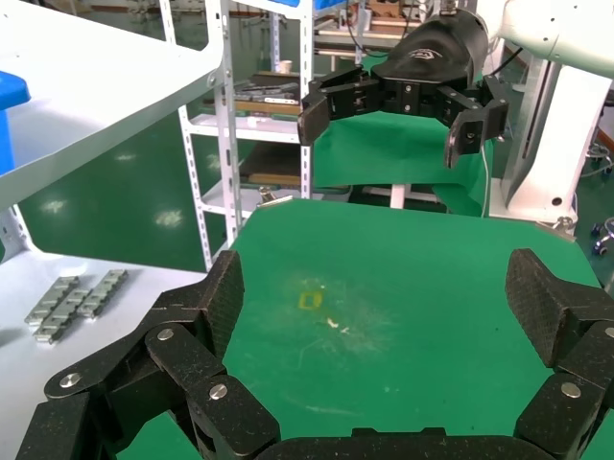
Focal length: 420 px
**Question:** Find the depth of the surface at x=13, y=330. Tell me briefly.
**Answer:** Somewhere near 68.8 cm.

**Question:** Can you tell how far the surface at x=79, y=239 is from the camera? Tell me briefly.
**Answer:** The camera is 220.1 cm from the surface at x=79, y=239.

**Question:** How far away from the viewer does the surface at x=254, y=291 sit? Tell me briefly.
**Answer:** It's 60.5 cm away.

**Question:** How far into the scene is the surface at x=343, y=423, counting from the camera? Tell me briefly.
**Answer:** Roughly 43.6 cm from the viewpoint.

